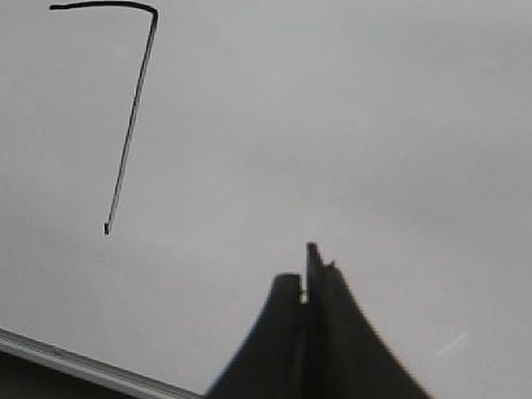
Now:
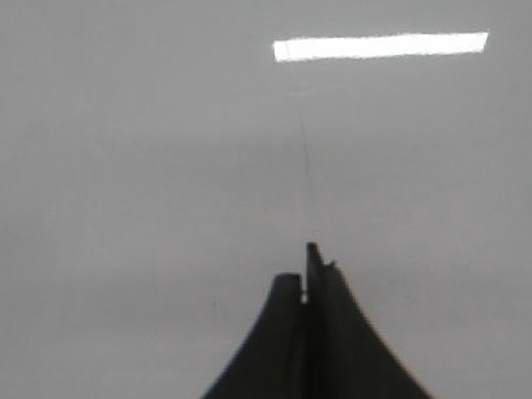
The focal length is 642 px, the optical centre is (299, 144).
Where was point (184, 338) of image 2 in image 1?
[460, 395]
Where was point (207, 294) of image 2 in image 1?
[486, 367]
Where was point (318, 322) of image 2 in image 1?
on the gripper
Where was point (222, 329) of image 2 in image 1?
out of view
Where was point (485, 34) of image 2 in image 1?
out of view
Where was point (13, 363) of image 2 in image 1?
hidden
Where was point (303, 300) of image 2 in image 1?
on the gripper
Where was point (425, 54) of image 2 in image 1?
out of view
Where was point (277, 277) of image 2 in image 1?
on the gripper
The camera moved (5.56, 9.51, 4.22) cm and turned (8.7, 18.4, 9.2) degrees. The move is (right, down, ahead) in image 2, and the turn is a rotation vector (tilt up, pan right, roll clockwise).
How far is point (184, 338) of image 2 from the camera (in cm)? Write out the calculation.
Same point in image 1: (460, 395)
Lens distortion: small
Corrected for the turn = (460, 395) rotated by (-8.7, -18.4, -9.2) degrees = (302, 489)
Parallax in y = 489 - 338 = 151 px
Pixels from centre = 489 - 144 = 345 px
Depth = (focal length * move down - pixels from centre * move ahead) / parallax = (642 * 9.51 - 345 * 4.22) / 151 = (6105.42 - 1455.9) / 151 = 4649.52 / 151 = 30.8 cm
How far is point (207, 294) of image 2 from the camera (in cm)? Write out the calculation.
Same point in image 1: (486, 367)
Lens distortion: small
Corrected for the turn = (486, 367) rotated by (-8.7, -18.4, -9.2) degrees = (321, 451)
Parallax in y = 451 - 294 = 157 px
Pixels from centre = 451 - 144 = 307 px
Depth = (focal length * move down - pixels from centre * move ahead) / parallax = (642 * 9.51 - 307 * 4.22) / 157 = (6105.42 - 1295.54) / 157 = 4809.88 / 157 = 30.6 cm
